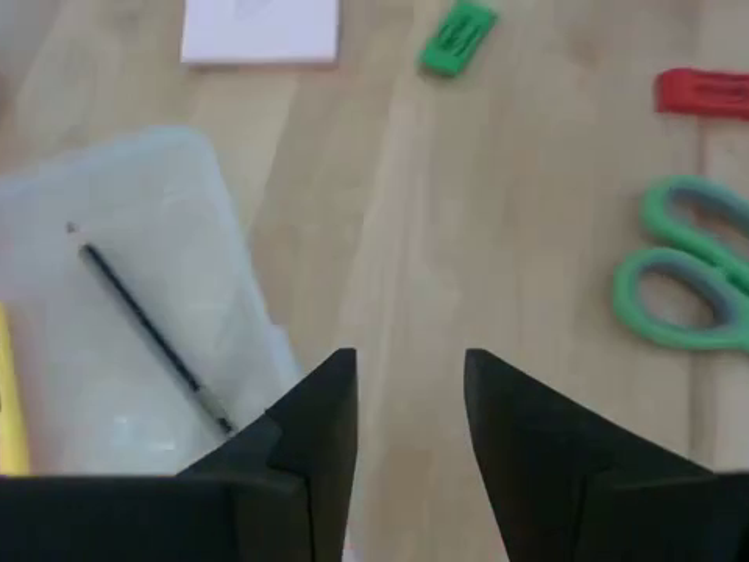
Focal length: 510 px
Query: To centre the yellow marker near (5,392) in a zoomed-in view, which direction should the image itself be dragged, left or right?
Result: right
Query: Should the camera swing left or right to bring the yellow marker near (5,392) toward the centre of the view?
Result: left
